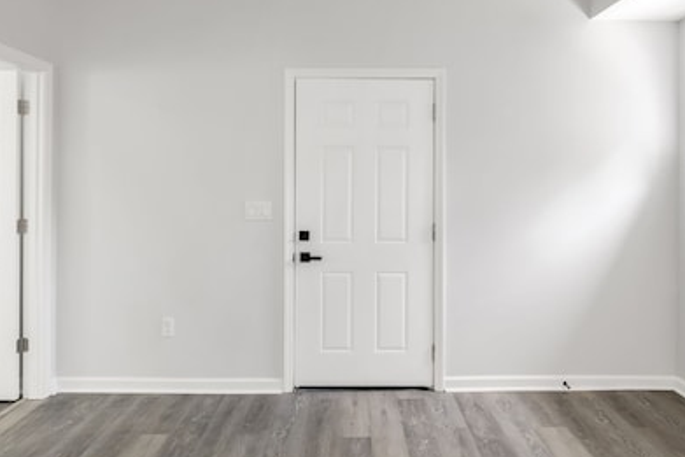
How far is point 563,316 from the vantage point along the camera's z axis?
3184 mm

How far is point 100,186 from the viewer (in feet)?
10.4

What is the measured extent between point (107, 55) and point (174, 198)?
1017mm

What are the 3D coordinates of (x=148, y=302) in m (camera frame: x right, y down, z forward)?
(-1.24, 0.46, 3.23)

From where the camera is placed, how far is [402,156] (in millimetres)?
3120

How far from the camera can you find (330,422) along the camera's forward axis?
9.33ft

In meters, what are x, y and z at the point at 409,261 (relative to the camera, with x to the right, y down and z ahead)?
(0.44, 0.21, 3.19)

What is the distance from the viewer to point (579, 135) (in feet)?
10.1

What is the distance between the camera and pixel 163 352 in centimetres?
326

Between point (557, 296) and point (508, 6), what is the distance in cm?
191

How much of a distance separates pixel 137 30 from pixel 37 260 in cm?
156

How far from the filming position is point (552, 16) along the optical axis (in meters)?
2.99

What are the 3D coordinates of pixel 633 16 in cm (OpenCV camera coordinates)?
(184, -134, 290)

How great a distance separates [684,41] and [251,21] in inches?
109

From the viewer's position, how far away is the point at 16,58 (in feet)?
8.88

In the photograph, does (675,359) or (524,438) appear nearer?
(524,438)

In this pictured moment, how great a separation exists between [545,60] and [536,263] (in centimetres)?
132

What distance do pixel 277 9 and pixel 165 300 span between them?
2.00 meters

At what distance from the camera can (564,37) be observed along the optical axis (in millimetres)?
3007

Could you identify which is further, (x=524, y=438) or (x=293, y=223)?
(x=293, y=223)
